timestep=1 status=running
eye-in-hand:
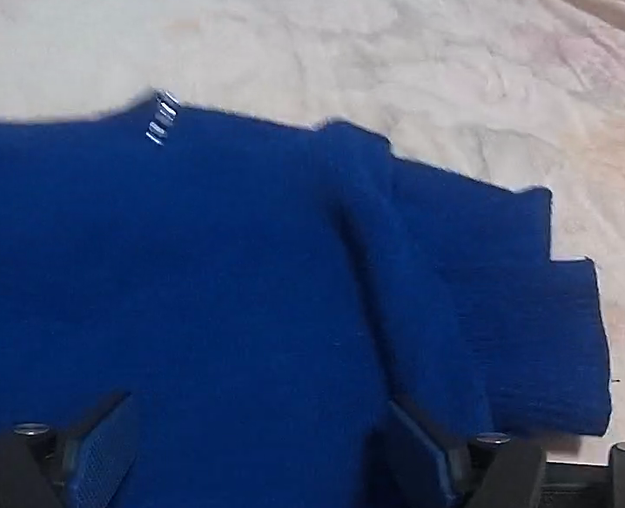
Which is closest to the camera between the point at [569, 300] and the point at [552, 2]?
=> the point at [569, 300]
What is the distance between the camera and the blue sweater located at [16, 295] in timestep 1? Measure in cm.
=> about 20.2 cm
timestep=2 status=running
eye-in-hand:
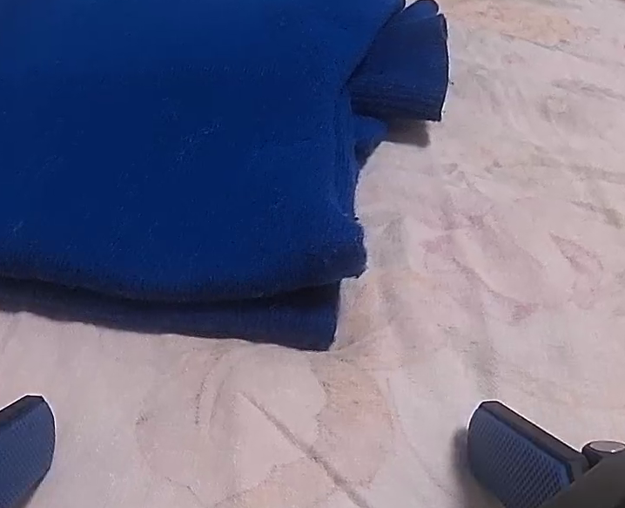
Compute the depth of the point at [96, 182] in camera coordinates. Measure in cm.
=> about 18.9 cm
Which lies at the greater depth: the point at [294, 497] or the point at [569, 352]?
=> the point at [569, 352]
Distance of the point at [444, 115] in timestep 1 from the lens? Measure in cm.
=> about 32.6 cm
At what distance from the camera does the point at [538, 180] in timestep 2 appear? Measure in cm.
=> about 24.6 cm
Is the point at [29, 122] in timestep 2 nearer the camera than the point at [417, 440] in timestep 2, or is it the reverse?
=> the point at [417, 440] in timestep 2
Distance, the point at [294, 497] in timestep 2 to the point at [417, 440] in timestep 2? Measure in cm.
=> about 3.3 cm
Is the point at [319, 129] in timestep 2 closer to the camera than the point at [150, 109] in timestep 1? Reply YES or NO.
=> YES
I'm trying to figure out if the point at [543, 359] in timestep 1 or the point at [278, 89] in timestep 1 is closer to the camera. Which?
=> the point at [543, 359] in timestep 1
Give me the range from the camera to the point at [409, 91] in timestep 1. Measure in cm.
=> about 34.5 cm
